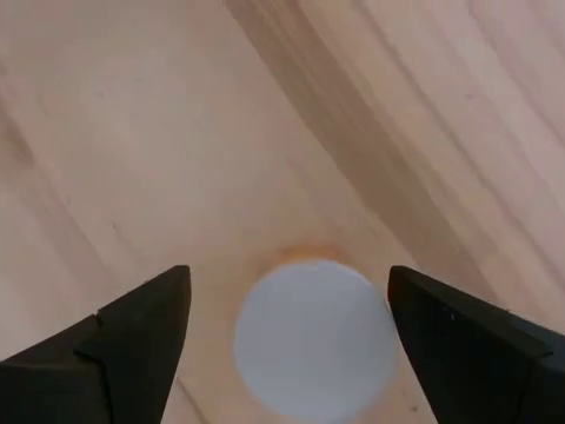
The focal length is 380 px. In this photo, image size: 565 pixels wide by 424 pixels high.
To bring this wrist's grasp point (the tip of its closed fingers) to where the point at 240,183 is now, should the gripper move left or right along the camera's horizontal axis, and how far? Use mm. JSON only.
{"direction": "left", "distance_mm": 23}

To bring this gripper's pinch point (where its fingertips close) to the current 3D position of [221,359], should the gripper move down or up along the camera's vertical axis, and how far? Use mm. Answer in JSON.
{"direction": "down", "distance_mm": 48}

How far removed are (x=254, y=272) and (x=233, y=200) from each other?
0.110 ft

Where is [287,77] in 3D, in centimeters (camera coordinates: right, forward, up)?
(0.2, 17.2, 6.1)

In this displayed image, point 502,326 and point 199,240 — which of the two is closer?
point 502,326

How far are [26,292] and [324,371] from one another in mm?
143

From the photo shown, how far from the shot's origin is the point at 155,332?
0.077 metres

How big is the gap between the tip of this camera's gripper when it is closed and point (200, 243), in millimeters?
73

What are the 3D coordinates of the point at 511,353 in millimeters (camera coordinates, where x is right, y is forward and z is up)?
(38, 65, -23)

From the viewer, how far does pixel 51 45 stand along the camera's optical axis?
16.7cm

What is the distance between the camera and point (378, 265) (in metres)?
0.174

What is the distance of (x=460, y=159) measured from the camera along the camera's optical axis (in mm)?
176

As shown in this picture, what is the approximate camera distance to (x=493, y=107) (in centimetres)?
17.7

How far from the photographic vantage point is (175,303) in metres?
0.088

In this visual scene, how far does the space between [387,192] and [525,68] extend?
0.274 ft

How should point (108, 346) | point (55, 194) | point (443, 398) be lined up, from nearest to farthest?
point (108, 346) → point (443, 398) → point (55, 194)

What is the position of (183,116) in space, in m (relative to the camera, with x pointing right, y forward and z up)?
(-0.045, 0.170, 0.043)

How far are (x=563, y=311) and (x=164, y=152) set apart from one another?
0.633ft

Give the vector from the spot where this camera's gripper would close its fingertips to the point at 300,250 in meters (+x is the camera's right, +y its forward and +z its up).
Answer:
(0.004, 0.062, 0.002)

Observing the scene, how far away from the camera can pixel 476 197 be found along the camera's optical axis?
176 mm

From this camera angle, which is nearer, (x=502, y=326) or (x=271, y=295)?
(x=502, y=326)

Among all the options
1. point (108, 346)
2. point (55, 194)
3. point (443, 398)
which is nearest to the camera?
point (108, 346)

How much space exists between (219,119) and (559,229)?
0.161 metres

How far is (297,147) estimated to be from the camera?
172mm

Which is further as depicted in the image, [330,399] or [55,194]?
[55,194]

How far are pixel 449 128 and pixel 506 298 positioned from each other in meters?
0.080

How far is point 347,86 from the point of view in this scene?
0.569ft
